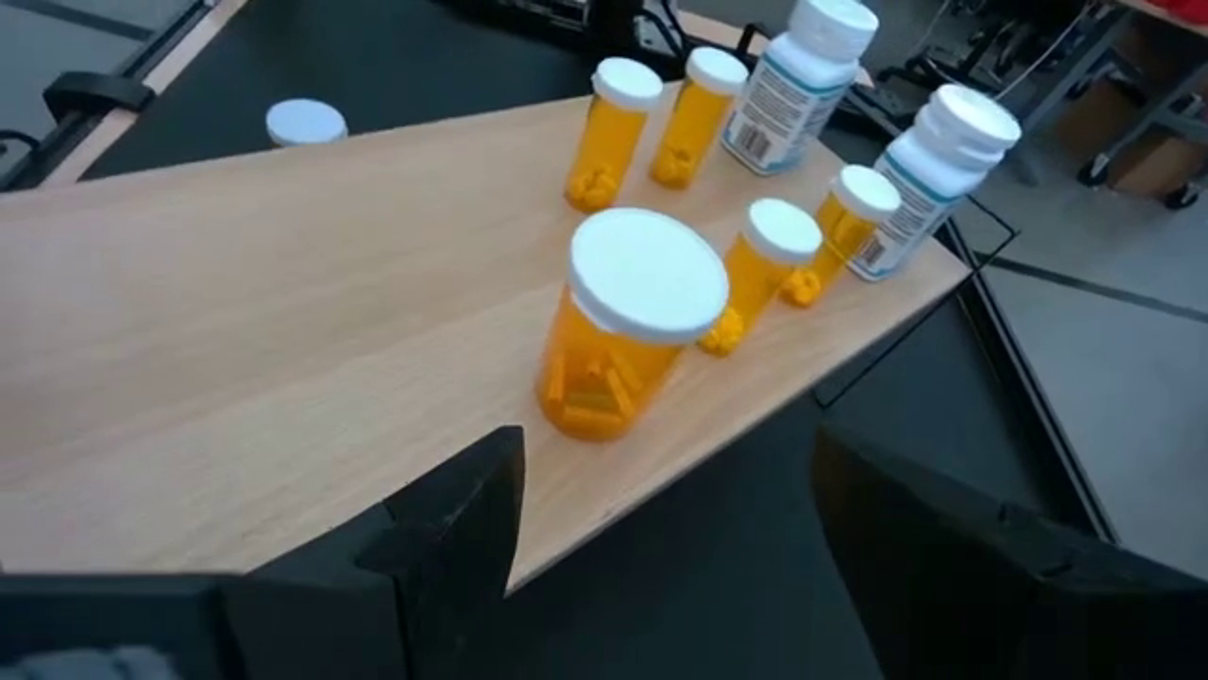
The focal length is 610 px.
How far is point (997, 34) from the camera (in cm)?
302.8
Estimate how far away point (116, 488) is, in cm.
15.4
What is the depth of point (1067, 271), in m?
2.410
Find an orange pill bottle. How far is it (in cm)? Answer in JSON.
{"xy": [644, 293], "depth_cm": 15.7}
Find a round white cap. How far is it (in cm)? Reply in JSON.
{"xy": [627, 84], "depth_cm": 23.1}
